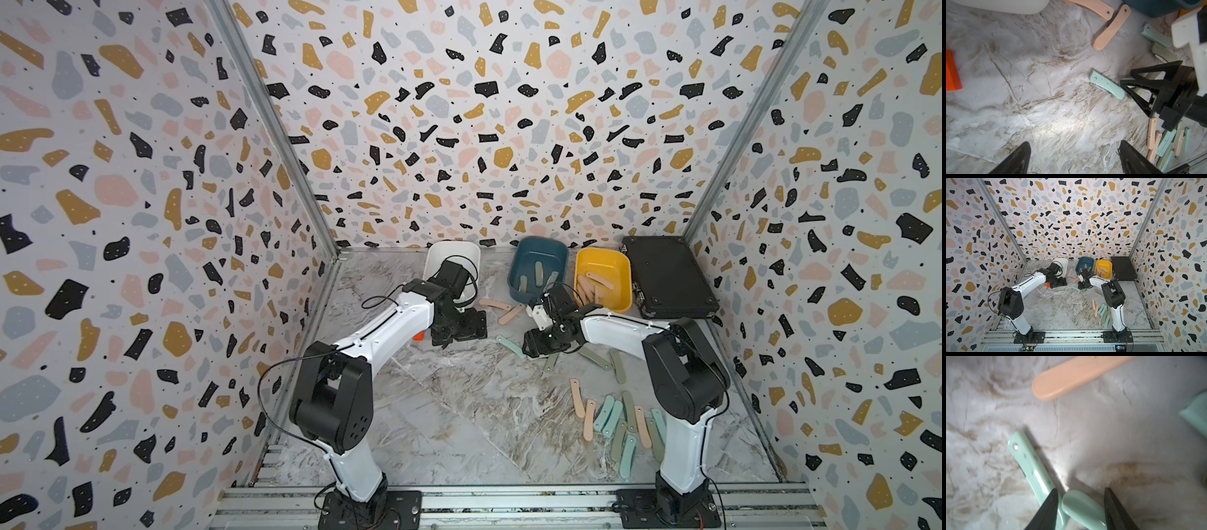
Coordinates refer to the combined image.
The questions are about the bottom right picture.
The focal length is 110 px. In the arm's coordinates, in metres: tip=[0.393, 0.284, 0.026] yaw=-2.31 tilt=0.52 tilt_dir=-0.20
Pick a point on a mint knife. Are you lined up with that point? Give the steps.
Mint knife: pixel (1080, 507)
Where the gripper would land: (1084, 490)
Offset right in the picture ≈ -0.002 m
Offset up in the picture ≈ -0.011 m
Picture right, in the arm's axes = (cos(yaw), sin(yaw)) = (cos(-2.31), sin(-2.31)) = (-0.674, -0.739)
Picture up, in the arm's axes = (-sin(yaw), cos(yaw)) = (0.739, -0.674)
Move = offset right × picture right + offset up × picture up = -0.002 × (-0.674, -0.739) + (-0.011) × (0.739, -0.674) = (-0.007, 0.009) m
Goal = tip + move = (0.393, 0.284) + (-0.007, 0.009) = (0.386, 0.293) m
Length of the move = √((-0.007)² + 0.009²) = 0.011 m
Lined up (within 0.02 m)? 0.011 < 0.02, so yes
